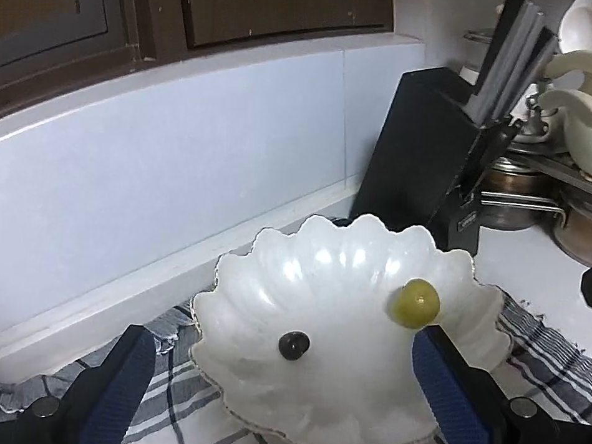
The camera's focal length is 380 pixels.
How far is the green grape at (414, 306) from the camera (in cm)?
37.2
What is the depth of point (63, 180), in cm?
31.0
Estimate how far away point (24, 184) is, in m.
0.29
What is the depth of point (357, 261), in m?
0.43
